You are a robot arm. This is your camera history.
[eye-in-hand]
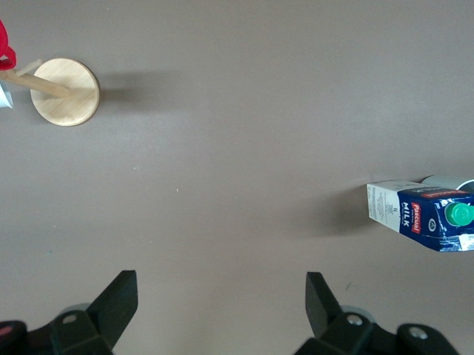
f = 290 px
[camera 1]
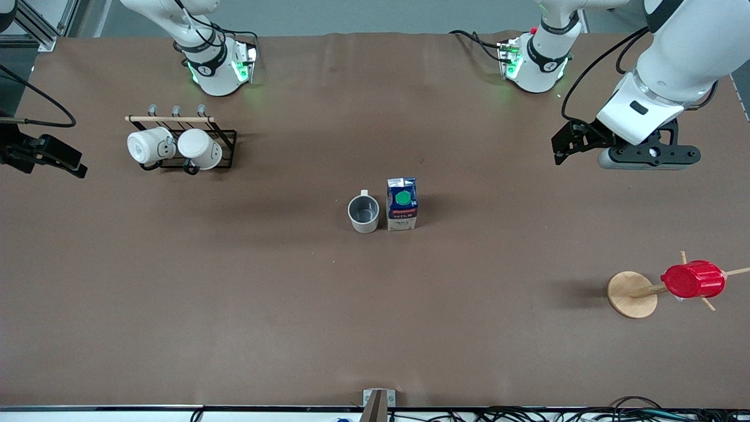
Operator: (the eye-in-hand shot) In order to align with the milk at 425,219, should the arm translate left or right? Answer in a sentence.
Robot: The milk at 425,219 lies to the gripper's right.
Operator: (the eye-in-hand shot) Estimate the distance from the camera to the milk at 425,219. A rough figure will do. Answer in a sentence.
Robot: The distance between the lens and the milk at 425,219 is 16 in.
